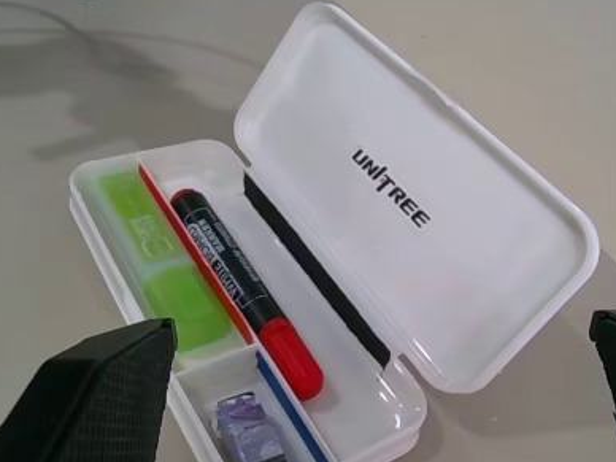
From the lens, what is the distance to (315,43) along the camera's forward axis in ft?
1.10

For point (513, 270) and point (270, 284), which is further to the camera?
point (270, 284)

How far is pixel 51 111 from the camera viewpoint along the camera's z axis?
1.265 ft

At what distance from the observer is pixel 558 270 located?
8.92 inches

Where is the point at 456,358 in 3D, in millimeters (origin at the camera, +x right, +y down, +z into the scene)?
(62, 53, 256)

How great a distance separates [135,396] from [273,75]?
0.925ft

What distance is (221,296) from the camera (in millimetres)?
278

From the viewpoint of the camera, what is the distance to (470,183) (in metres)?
0.26

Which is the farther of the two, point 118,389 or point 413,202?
point 413,202

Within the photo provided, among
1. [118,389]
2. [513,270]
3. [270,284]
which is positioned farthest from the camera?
[270,284]

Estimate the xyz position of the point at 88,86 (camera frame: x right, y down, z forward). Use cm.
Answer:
(-13.8, -9.0, 40.8)

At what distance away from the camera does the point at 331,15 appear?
0.33 metres

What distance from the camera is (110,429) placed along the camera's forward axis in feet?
0.24

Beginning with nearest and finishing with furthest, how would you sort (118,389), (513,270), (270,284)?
(118,389) < (513,270) < (270,284)

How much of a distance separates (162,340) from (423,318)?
0.19 meters

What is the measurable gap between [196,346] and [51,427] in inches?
8.04

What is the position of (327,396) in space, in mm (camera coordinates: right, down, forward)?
(8, 70, 260)

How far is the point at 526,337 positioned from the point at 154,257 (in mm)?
167

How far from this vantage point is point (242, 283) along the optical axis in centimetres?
28.3

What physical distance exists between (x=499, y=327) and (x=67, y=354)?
0.20 meters

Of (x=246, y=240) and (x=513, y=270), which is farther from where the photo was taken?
(x=246, y=240)

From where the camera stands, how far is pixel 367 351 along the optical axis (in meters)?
0.28
